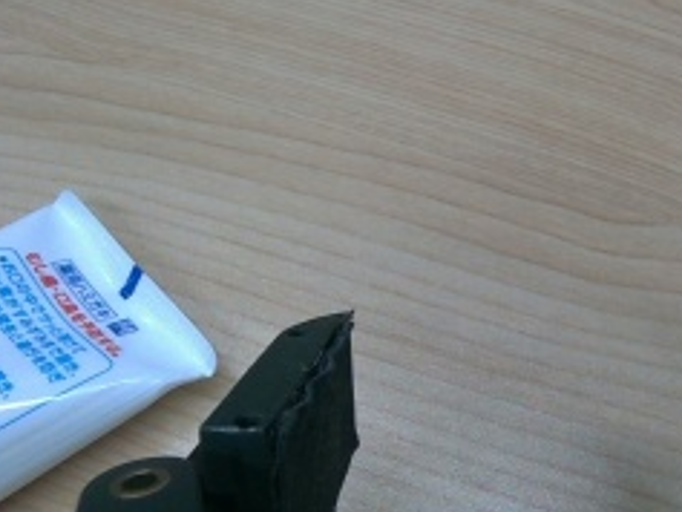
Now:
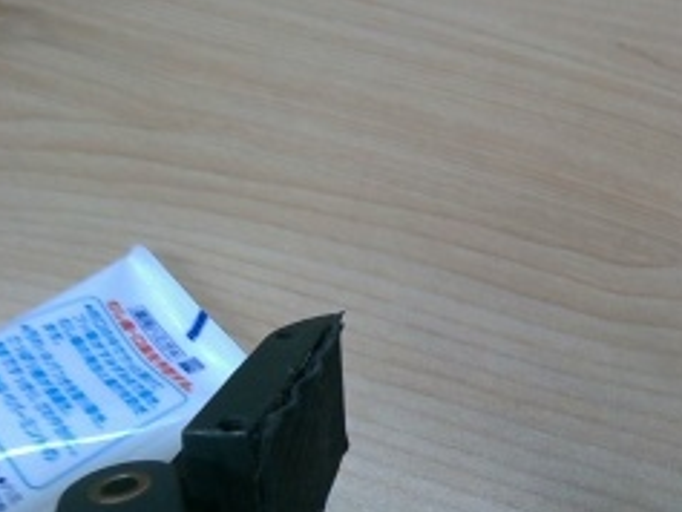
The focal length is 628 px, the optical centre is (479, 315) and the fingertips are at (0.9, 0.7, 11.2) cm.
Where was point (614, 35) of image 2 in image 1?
out of view
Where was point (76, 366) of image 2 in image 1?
out of view
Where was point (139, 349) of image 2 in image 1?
[62, 308]
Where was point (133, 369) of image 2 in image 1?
[53, 330]
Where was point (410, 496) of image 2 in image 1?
[367, 475]
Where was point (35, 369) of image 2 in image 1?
out of view
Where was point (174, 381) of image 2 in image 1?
[99, 344]
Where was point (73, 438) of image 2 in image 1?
out of view
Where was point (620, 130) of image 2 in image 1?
[612, 75]
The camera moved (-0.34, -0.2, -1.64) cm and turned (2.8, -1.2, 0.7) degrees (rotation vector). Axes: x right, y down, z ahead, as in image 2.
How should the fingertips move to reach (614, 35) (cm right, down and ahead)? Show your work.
Match in image 1: out of view, so can't triangulate
Estimated depth: about 22.8 cm
Right of the camera = (x - centre x) * depth / focal length = (614 - 479) * 22.8 / 628 = 4.9 cm
Down from the camera = (y - centre y) * depth / focal length = (35 - 315) * 22.8 / 628 = -10.2 cm
Offset = (right, down, depth) - fingertips = (4.9, -10.2, 22.8) - (0.9, 0.7, 11.2) = (4.0, -10.9, 11.6) cm
Between the fingers? no
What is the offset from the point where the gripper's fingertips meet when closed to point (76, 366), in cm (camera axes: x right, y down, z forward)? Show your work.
Match in image 1: out of view, so can't triangulate
Estimated depth: about 13.5 cm
Right of the camera = (x - centre x) * depth / focal length = (76 - 479) * 13.5 / 628 = -8.7 cm
Down from the camera = (y - centre y) * depth / focal length = (366 - 315) * 13.5 / 628 = 1.1 cm
Offset = (right, down, depth) - fingertips = (-8.7, 1.1, 13.5) - (0.9, 0.7, 11.2) = (-9.6, 0.4, 2.3) cm
Between the fingers? no
